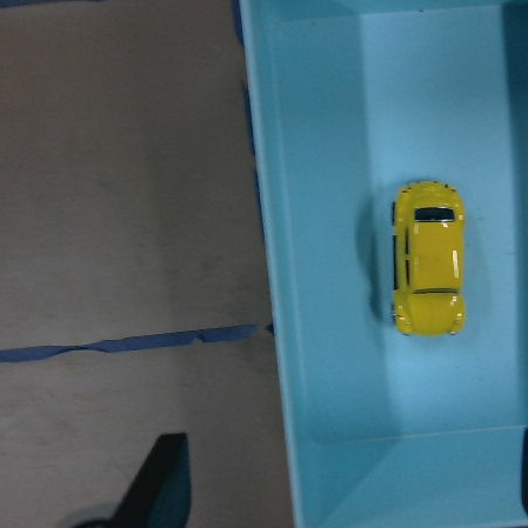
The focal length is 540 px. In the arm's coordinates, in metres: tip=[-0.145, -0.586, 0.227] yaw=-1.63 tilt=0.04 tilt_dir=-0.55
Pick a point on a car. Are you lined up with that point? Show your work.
Car: at (428, 207)
Spot straight below the gripper: (324, 309)
Error right in the image ≈ 0.067 m
Error up in the image ≈ 0.071 m
Image right, in the arm's axes = (cos(yaw), sin(yaw)) = (cos(-1.63), sin(-1.63)) = (-0.059, -0.998)
Image up, in the arm's axes = (-sin(yaw), cos(yaw)) = (0.998, -0.059)
Move = error right × image right + error up × image up = 0.067 × (-0.059, -0.998) + 0.071 × (0.998, -0.059) = (0.067, -0.071) m
Target = tip + move = (-0.145, -0.586) + (0.067, -0.071) = (-0.078, -0.657) m
Distance to move = √(0.067² + (-0.071)²) = 0.098 m
Lined up (within 0.02 m)? 0.098 ≥ 0.02, so no
